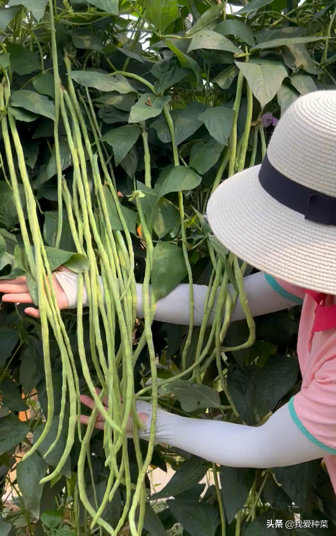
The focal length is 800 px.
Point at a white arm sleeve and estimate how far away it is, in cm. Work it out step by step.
Location: (180, 299)
Endpoints: (64, 291), (294, 303)
Size in the image = sqrt((294 - 64)^2 + (303 - 291)^2) = 230 px
True size ≈ 38.9 cm
Depth = focal length * true size / size in the image = 800 * 38.9 / 230 = 135.3 cm
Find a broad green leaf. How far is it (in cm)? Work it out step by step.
Location: (284, 43)
Endpoints: (251, 49), (321, 37)
Size in the image = sqrt((321 - 251)^2 + (49 - 37)^2) = 71 px
True size ≈ 11.5 cm
Depth = focal length * true size / size in the image = 800 * 11.5 / 71 = 129.6 cm
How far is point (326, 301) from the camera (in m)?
1.172
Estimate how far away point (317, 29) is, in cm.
139.9
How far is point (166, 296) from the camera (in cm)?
132.5
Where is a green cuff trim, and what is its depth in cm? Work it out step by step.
Location: (282, 290)
Endpoints: (264, 275), (301, 304)
Size in the image = sqrt((301 - 264)^2 + (304 - 275)^2) = 47 px
True size ≈ 8.0 cm
Depth = focal length * true size / size in the image = 800 * 8.0 / 47 = 136.2 cm
